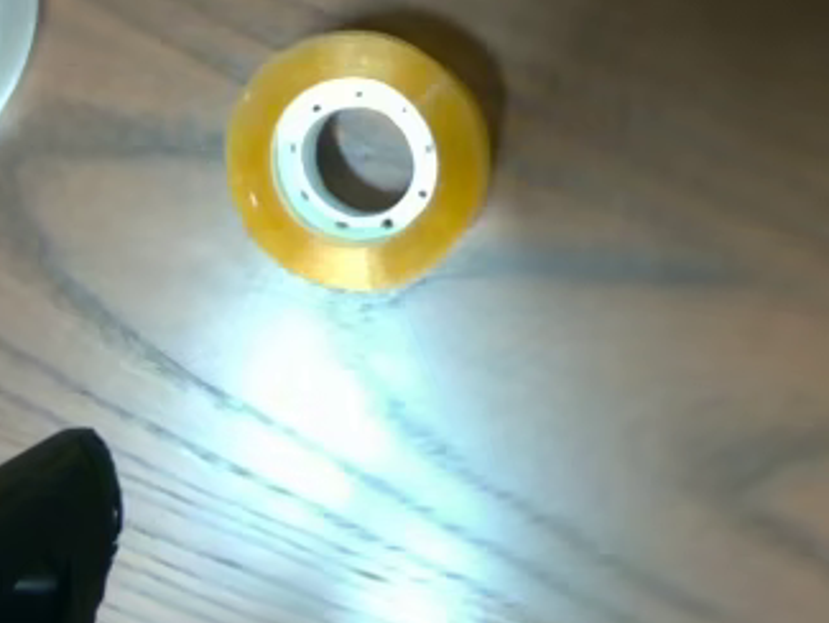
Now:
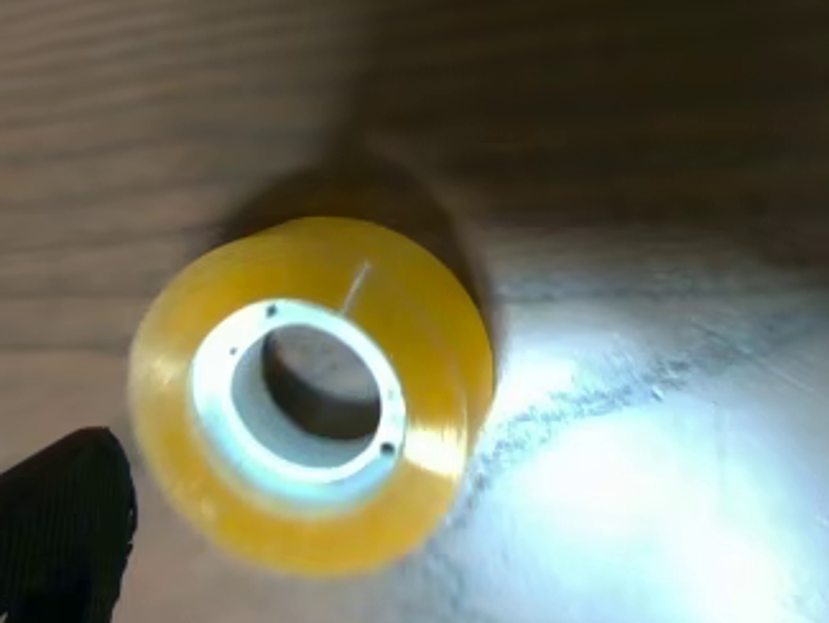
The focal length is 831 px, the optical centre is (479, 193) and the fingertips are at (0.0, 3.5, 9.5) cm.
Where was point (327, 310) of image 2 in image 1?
[408, 110]
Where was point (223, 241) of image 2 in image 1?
[344, 28]
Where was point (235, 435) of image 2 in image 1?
[292, 162]
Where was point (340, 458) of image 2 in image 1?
[350, 213]
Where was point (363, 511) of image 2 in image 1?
[357, 253]
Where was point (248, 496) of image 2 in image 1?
[283, 203]
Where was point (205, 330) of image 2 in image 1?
[307, 85]
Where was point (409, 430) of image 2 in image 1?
[415, 221]
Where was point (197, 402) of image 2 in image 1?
[278, 130]
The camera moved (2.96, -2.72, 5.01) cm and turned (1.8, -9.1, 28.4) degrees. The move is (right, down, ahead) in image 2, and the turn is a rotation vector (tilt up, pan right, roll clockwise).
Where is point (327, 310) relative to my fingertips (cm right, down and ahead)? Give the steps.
In image 1: (408, 110)
Lens distortion: small
With the camera's turn undone = (408, 110) rotated by (-1.8, 9.1, -28.4) degrees = (511, 147)
Disparity in x = 511 - 327 = 184 px
Pixels from centre = 511 - 479 = 32 px
Depth = (focal length * move right - pixels from centre * move ahead) / disparity = (831 * 2.96 - 32 * 5.01) / 184 = (2459.76 - 160.32) / 184 = 2299.44 / 184 = 12.5 cm
Right of the camera = (x - centre x) * depth / focal length = (327 - 479) * 12.5 / 831 = -2.3 cm
Down from the camera = (y - centre y) * depth / focal length = (310 - 193) * 12.5 / 831 = 1.8 cm
From the fingertips = (right, down, depth) - fingertips = (-2.3, 1.8, 12.5) - (0.0, 3.5, 9.5) = (-2.3, -1.7, 3.0) cm
If I closed now, would that point be between the fingertips? no
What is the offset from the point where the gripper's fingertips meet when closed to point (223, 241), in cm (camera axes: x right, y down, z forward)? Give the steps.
In image 1: (344, 28)
Lens distortion: small
With the camera's turn undone = (344, 28) rotated by (-1.8, 9.1, -28.4) degrees = (418, 107)
Disparity in x = 418 - 223 = 195 px
Pixels from centre = 418 - 479 = -61 px
Depth = (focal length * move right - pixels from centre * move ahead) / disparity = (831 * 2.96 - (-61) * 5.01) / 195 = (2459.76 - (-305.61)) / 195 = 2765.37 / 195 = 14.2 cm
Right of the camera = (x - centre x) * depth / focal length = (223 - 479) * 14.2 / 831 = -4.4 cm
Down from the camera = (y - centre y) * depth / focal length = (241 - 193) * 14.2 / 831 = 0.8 cm
From the fingertips = (right, down, depth) - fingertips = (-4.4, 0.8, 14.2) - (0.0, 3.5, 9.5) = (-4.4, -2.7, 4.7) cm
If I closed now, would that point be between the fingertips? no
